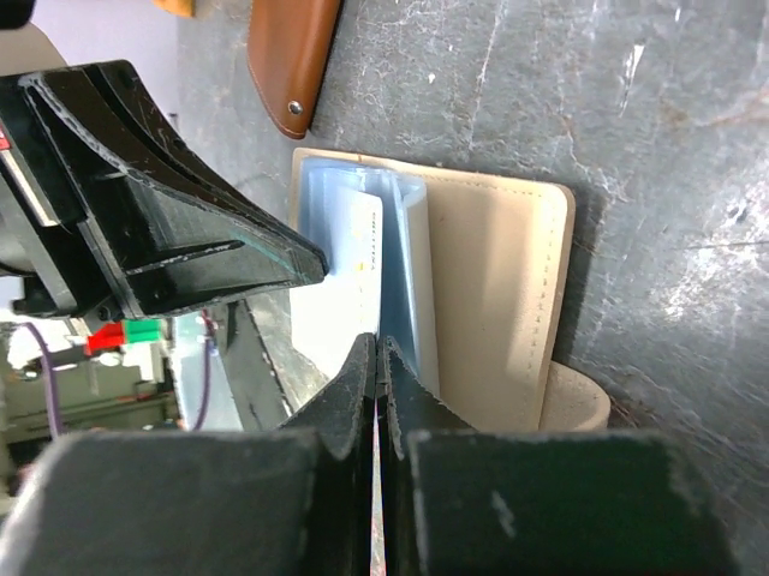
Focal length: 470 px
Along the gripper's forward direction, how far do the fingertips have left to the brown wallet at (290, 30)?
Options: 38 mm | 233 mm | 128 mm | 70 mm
128 mm
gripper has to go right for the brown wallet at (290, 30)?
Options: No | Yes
No
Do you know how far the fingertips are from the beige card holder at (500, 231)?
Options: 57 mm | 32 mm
57 mm
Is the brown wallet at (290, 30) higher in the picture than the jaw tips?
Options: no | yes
yes
